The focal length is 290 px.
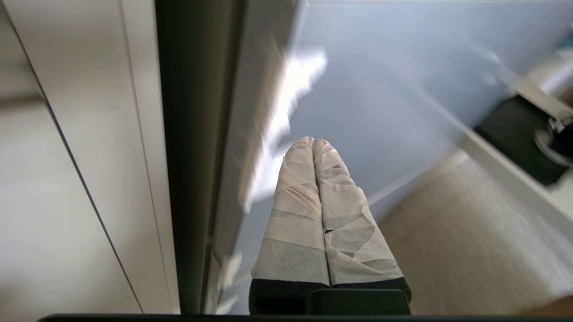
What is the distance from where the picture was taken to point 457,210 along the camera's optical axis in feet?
5.560

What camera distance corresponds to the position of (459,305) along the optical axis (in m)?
1.317

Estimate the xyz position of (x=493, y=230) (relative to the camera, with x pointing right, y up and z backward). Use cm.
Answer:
(118.9, -37.5, -165.9)

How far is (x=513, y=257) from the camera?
1570mm

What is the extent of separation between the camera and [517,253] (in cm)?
159.3

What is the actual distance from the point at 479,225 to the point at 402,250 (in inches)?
23.08

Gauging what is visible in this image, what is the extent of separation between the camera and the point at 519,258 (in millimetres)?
1572

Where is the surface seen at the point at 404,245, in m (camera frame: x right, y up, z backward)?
(0.592, -0.402, -1.459)

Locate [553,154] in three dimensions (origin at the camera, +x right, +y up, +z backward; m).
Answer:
(0.625, 0.026, -0.677)

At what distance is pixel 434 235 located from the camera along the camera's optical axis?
60.81 inches

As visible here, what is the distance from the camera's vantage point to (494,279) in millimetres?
1454

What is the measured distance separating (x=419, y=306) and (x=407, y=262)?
19.6 cm

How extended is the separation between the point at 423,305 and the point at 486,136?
0.908 m

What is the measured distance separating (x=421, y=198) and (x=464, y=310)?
1.963ft

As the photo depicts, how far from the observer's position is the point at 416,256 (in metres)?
1.432

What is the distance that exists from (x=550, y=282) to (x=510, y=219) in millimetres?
370

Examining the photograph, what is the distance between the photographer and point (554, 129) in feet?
2.267
